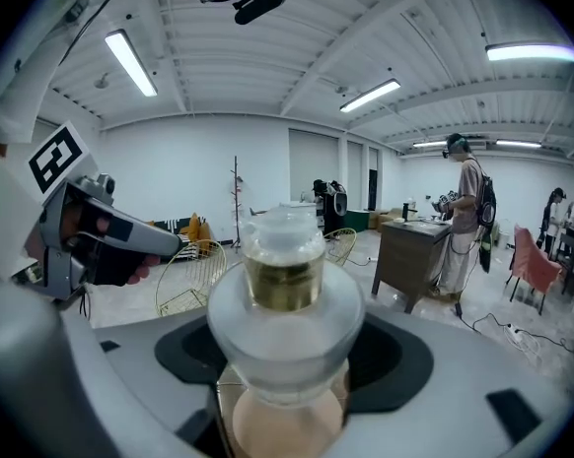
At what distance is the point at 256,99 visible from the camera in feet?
7.788

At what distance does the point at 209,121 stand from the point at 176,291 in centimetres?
302.3

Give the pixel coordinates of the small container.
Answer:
(286, 278)

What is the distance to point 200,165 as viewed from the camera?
2.521 meters

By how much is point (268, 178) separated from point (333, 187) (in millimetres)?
1360

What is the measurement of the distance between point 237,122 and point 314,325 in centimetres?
352.3

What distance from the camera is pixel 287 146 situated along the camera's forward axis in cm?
310.8

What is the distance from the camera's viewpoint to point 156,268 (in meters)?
1.912

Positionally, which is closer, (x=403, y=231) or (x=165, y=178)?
(x=403, y=231)

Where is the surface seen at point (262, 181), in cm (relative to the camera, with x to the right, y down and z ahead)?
(-50.8, -99.8, 303.8)

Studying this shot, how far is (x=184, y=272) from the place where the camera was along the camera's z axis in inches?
73.69

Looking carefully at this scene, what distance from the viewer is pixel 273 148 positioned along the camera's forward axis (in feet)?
9.813

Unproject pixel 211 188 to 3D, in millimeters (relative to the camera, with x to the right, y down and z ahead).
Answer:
(-1472, -792, 2683)

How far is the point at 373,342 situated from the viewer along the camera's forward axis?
0.063 m

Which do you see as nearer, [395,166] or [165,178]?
[165,178]

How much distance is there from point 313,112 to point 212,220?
328.7cm

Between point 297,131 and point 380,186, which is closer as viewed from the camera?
point 297,131

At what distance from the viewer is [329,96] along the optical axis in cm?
224.1
